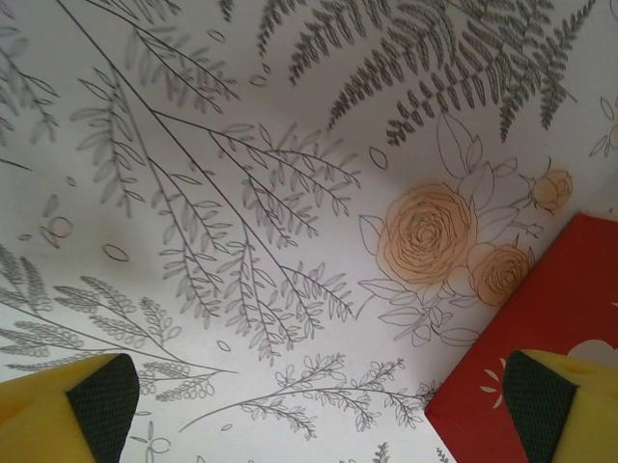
Estimate depth: point [83, 256]. Maybe 11.4 centimeters.
i need the depth for point [401, 383] 15.5 centimeters or so.
What distance separates point [61, 292] from the camera? It's 11.5 centimeters away.
Which is at less depth: point [376, 368] or point [280, 192]? It looks like point [280, 192] is nearer.
Which of point [574, 437] and point [568, 285] is at the front, depth-wise? Point [574, 437].
how far is point [401, 383] from point [376, 368] in real life About 1.5 centimeters, straight-line.
If you measured straight from point [83, 256] to point [61, 292] with a ruler, what would you get? Somewhere around 1.4 centimeters.
